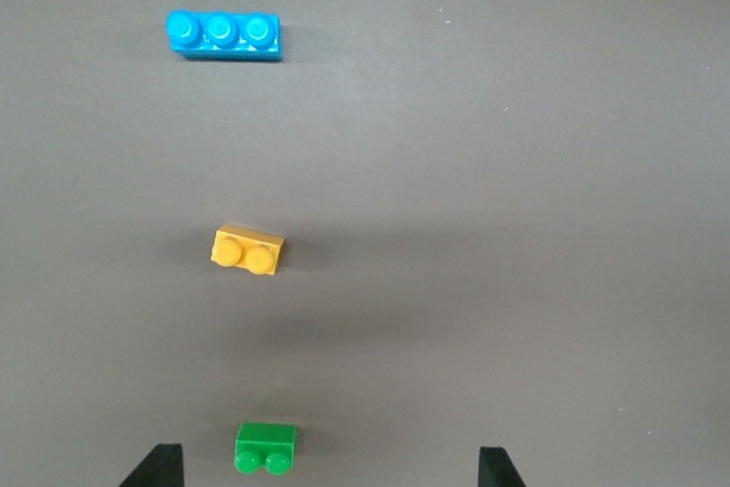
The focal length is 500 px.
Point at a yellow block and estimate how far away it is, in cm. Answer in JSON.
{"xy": [249, 251], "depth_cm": 47.5}
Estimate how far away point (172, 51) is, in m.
0.472
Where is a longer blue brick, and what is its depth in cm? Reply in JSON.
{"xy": [225, 35], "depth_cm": 43.3}
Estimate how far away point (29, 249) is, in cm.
50.8
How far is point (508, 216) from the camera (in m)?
0.534
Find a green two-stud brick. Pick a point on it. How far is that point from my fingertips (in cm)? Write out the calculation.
Where the fingertips would meet: pixel (333, 458), depth ≈ 16.4 cm
Green two-stud brick: pixel (264, 450), depth ≈ 53.6 cm
Ahead = object depth − fingertip depth = 53.6 − 16.4 = 37.2 cm
Right of the fingertips ≈ -9.7 cm
Down from the fingertips ≈ 13.2 cm
Distance = √(ahead² + right² + down²) = √(37.2² + (-9.7)² + 13.2²) = 40.6 cm
